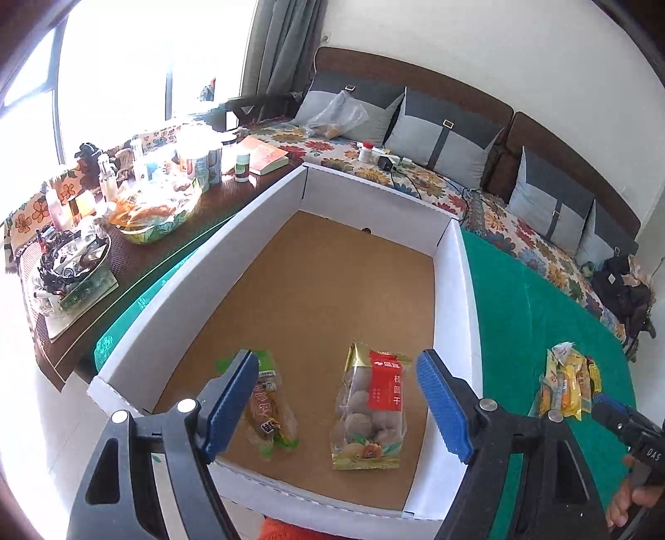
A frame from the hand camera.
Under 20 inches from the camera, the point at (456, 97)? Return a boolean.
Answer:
False
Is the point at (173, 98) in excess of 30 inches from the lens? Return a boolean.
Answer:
True
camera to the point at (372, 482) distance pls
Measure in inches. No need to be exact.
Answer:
8 inches.
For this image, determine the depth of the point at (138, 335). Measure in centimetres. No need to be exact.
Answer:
16 centimetres.
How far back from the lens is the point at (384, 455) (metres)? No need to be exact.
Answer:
0.19 metres.
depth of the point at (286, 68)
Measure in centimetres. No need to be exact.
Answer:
119 centimetres.
